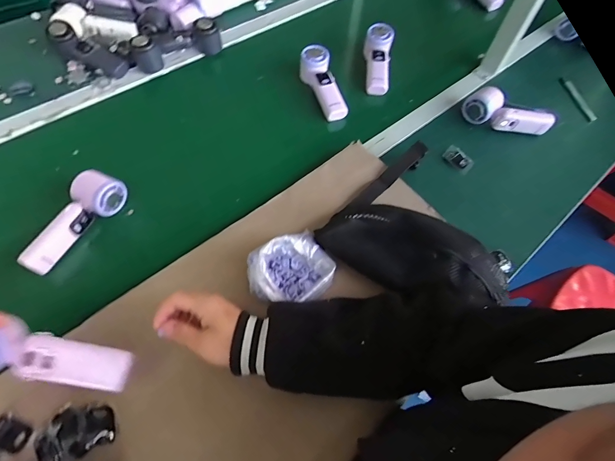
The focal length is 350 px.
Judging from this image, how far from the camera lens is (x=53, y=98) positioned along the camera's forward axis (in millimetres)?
670

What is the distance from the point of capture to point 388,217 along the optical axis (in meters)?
0.52

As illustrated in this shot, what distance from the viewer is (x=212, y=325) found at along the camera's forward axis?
401mm

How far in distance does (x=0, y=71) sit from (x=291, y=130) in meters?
0.59

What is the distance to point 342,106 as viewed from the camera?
680mm

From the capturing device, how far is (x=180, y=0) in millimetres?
784

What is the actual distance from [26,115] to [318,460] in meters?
0.74

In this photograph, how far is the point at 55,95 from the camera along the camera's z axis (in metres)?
0.67

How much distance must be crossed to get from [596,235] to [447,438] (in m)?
1.70

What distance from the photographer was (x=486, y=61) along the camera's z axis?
0.83m

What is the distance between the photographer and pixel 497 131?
0.71 metres

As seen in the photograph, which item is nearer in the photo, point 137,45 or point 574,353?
point 574,353

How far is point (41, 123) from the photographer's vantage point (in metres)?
0.64

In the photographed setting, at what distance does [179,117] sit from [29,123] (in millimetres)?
283

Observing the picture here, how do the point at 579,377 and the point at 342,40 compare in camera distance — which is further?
the point at 342,40

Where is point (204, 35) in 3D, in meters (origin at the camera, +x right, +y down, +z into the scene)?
(-0.213, -0.404, 0.731)

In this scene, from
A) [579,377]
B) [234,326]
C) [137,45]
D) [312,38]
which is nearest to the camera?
[579,377]

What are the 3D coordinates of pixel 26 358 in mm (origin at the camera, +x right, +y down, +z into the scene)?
(-286, 130, 358)

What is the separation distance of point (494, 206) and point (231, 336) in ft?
3.40

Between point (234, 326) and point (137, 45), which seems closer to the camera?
point (234, 326)

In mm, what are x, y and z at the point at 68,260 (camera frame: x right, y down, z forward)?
(-361, 45, 532)

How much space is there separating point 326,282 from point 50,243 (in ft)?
1.28

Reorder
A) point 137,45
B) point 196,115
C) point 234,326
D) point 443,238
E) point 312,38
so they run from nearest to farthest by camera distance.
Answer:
point 234,326 → point 443,238 → point 137,45 → point 196,115 → point 312,38
